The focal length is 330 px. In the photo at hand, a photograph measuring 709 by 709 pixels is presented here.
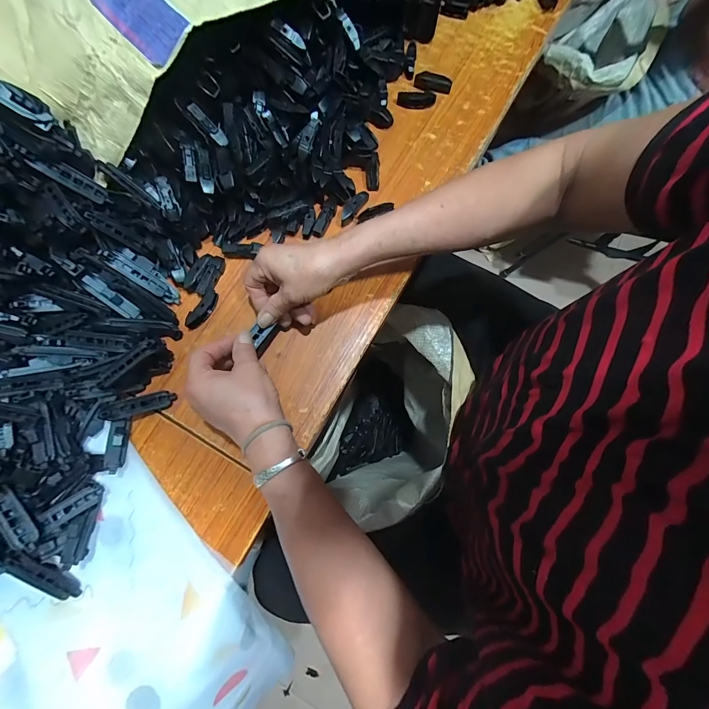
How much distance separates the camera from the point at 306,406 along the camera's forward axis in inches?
14.61

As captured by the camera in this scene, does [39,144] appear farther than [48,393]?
No

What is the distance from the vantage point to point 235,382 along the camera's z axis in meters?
0.295

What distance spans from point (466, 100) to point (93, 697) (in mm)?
792

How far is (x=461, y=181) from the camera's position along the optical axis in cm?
30.0

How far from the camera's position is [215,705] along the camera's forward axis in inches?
13.28

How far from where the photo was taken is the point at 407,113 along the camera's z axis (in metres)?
0.462

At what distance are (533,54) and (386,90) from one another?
0.750 feet

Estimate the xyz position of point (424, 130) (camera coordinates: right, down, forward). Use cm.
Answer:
(9.7, -31.0, 44.9)

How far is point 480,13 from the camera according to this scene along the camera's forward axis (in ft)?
1.633

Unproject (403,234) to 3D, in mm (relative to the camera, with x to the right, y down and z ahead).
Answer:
(47, -115, 311)

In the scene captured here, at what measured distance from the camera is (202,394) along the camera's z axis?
0.291 metres

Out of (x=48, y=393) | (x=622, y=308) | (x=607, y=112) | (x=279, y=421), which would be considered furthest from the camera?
(x=607, y=112)

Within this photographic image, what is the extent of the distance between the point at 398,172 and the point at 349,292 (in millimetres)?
192

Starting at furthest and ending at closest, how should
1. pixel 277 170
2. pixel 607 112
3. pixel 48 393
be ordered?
pixel 607 112 → pixel 277 170 → pixel 48 393

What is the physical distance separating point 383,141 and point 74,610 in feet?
2.092

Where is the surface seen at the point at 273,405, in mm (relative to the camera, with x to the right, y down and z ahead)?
(-74, 46, 295)

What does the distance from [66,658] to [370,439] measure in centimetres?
60.1

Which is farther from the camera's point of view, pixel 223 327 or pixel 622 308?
pixel 223 327

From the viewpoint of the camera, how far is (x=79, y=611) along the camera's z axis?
12.51 inches

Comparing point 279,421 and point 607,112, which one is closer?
point 279,421

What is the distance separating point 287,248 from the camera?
1.062 feet

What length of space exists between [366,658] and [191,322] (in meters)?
0.353
